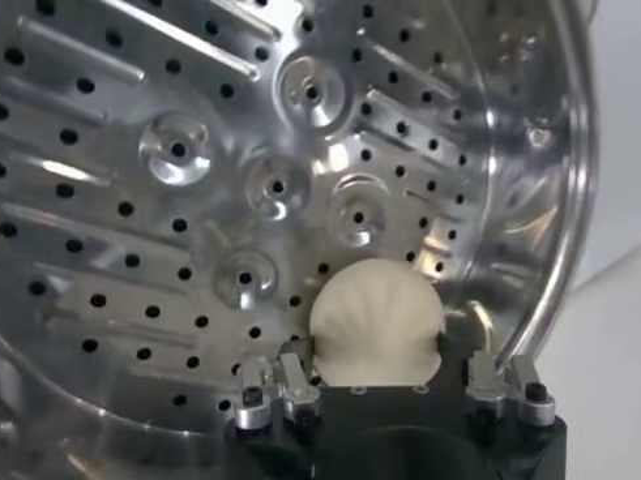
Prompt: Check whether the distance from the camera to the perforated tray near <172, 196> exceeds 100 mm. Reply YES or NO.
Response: YES

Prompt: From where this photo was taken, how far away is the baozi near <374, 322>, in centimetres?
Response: 24.0

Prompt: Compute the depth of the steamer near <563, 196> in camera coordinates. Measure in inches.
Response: 8.7

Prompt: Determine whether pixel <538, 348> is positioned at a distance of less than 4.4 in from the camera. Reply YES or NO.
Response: NO

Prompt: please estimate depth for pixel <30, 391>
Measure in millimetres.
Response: 205

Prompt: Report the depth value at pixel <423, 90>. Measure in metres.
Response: 0.248

